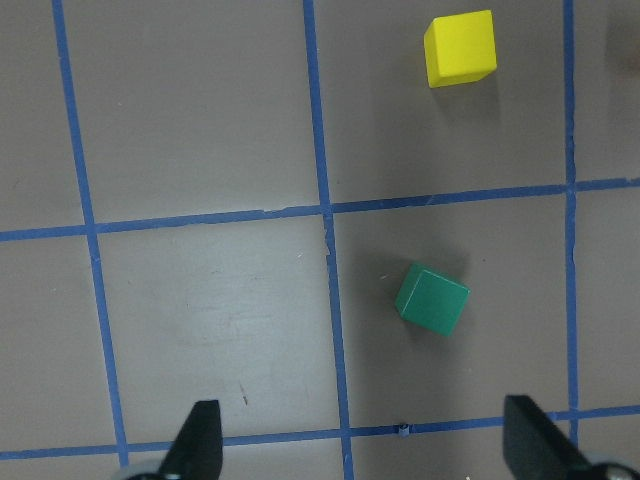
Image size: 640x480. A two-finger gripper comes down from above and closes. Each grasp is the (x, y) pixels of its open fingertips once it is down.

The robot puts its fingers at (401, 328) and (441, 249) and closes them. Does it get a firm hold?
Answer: Yes

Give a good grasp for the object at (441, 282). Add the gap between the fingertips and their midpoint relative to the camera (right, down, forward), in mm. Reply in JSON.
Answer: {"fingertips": [[414, 324], [454, 266]], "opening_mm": 69, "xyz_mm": [102, 55, 452]}

